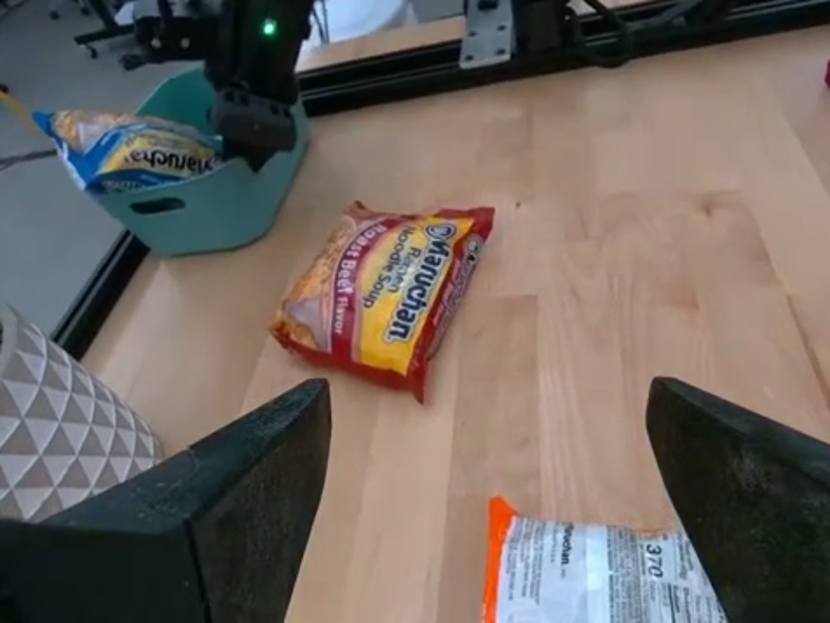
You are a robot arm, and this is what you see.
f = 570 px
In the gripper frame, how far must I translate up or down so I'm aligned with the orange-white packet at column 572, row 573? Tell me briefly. It's 114 millimetres down in the gripper's frame.
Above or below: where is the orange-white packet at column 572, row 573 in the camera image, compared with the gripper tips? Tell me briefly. In the camera image, the orange-white packet at column 572, row 573 is below the gripper tips.
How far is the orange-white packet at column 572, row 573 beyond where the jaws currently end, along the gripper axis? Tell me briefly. Something like 75 millimetres.
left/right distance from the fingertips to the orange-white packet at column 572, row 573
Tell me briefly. 40 millimetres right or so.
